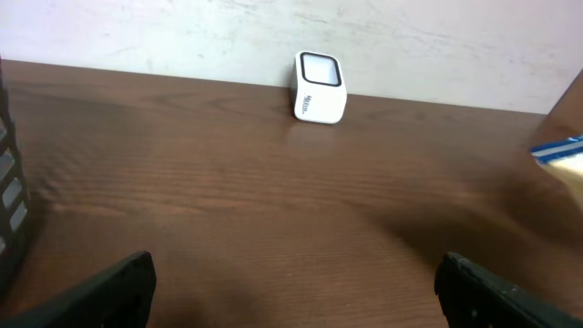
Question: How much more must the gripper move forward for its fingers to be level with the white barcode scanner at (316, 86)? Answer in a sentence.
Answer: The white barcode scanner at (316, 86) lies ahead of the gripper tips, along the gripper axis, by 16.8 in.

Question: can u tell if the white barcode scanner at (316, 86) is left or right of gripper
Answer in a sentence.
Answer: To line up with the white barcode scanner at (316, 86), the gripper must shift right.

